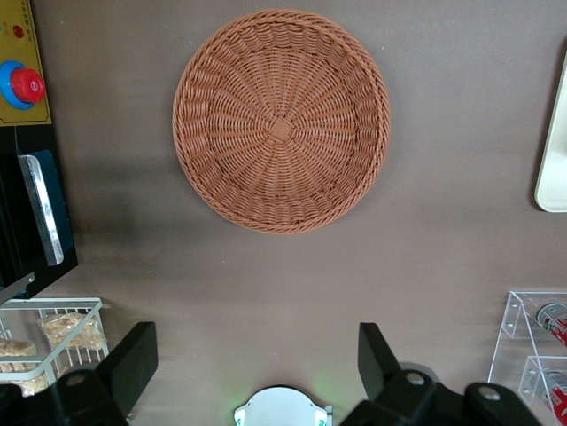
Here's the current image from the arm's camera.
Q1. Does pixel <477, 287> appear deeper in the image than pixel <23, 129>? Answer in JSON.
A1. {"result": true}

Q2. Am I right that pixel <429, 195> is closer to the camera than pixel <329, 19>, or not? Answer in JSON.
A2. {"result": false}

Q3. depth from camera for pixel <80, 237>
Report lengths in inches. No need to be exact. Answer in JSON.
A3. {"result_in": 23}

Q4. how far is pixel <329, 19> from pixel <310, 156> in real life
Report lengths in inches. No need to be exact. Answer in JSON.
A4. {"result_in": 7}

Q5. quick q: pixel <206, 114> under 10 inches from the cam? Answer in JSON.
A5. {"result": false}

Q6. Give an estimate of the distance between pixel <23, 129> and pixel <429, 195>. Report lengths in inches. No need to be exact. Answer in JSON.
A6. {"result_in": 22}

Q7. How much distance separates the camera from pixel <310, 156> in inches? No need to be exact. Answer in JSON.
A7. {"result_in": 20}

